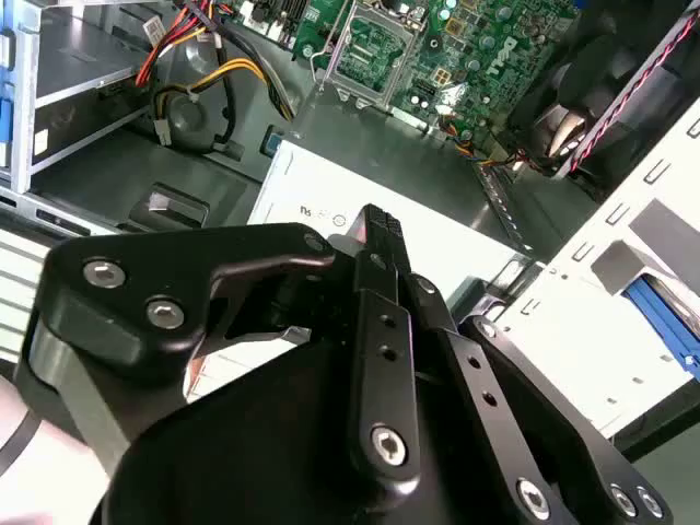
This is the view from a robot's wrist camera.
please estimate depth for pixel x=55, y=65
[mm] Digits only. 234
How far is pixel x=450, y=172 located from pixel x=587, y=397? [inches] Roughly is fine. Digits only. 15
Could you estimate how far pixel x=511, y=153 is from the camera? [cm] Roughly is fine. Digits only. 24
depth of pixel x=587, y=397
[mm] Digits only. 503
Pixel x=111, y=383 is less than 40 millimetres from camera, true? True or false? False
